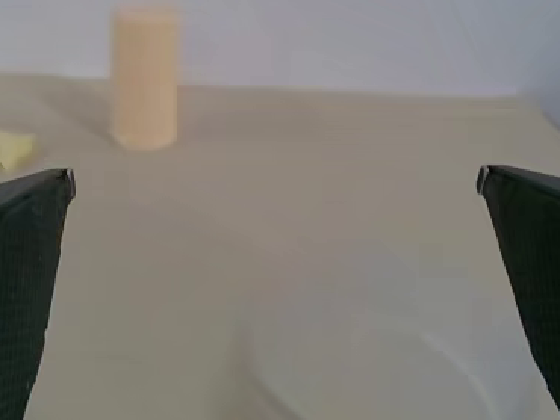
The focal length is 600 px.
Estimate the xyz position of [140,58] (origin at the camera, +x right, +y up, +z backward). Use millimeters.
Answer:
(-107, 117, -443)

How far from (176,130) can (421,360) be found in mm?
306

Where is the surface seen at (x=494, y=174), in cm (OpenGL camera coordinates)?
(3.6, 0.6, -10.4)

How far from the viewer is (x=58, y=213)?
9.4cm

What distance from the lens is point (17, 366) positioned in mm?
75

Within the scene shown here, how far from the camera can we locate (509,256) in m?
0.10

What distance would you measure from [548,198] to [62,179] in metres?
0.07

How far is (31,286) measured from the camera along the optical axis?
79mm

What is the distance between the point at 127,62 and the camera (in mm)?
444

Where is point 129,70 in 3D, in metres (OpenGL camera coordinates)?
(-0.117, 0.108, -0.448)

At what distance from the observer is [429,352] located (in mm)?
291

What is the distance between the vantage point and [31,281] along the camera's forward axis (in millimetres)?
79

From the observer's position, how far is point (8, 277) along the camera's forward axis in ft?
0.23

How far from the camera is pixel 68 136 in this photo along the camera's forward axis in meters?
0.48
